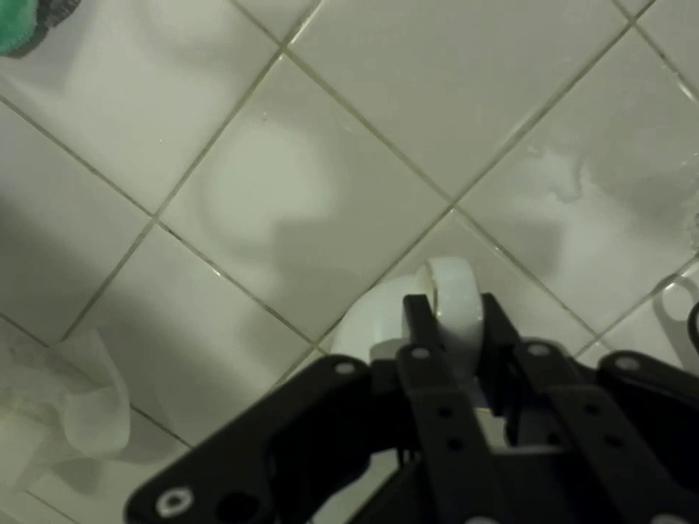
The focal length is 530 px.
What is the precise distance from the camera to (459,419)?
0.095 m

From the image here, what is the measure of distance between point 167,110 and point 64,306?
13.5 cm

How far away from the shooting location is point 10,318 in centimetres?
31.9

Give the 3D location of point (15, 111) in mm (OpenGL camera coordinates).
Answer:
(-169, 76, -274)

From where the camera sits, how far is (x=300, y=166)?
27.2cm

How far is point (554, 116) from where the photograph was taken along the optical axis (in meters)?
0.253

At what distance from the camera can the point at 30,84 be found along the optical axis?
26.8cm

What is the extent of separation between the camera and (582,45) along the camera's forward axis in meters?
0.241

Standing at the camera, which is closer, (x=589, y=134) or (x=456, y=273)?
(x=456, y=273)

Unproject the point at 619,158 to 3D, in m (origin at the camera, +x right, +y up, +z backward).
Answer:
(0.131, 0.050, -0.258)

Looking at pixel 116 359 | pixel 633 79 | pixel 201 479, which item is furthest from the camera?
pixel 116 359

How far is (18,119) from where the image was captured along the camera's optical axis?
0.903 feet

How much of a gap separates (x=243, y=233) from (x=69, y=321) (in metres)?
0.123

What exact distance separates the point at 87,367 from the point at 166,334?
0.049m

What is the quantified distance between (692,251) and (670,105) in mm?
76

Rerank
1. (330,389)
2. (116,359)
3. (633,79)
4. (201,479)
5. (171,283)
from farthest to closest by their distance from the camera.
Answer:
(116,359), (171,283), (633,79), (330,389), (201,479)

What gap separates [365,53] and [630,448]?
21.1 cm

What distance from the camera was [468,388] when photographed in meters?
0.155

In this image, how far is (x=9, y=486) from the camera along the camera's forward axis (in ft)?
1.038

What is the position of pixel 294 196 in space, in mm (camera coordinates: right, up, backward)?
(-28, 34, -278)

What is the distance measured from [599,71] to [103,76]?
0.236 metres

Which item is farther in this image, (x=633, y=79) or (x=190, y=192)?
(x=190, y=192)

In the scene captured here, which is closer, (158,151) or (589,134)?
(589,134)
